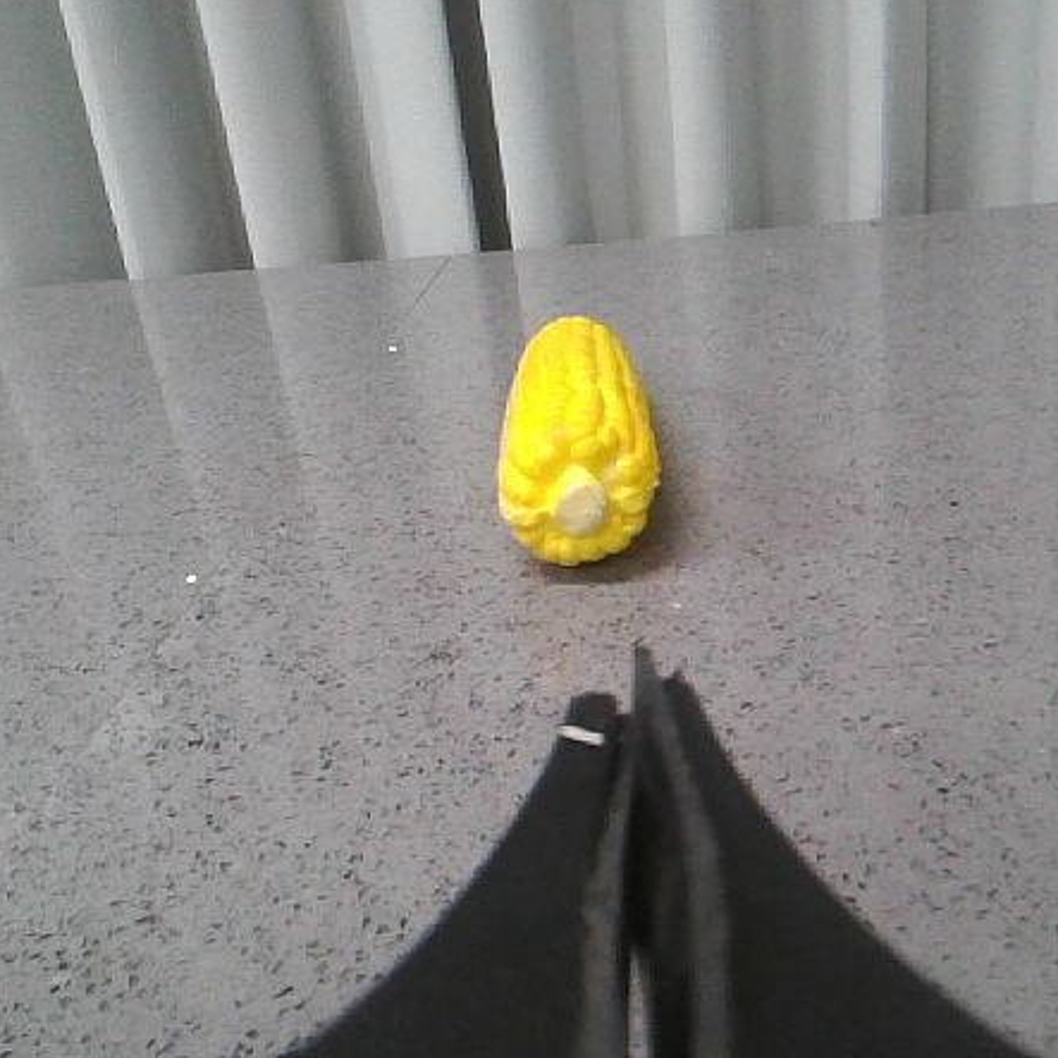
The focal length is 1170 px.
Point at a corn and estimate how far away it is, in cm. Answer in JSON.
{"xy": [579, 474], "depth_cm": 33.3}
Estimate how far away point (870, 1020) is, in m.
0.06
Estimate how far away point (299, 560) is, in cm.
38.1
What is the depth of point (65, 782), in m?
0.28
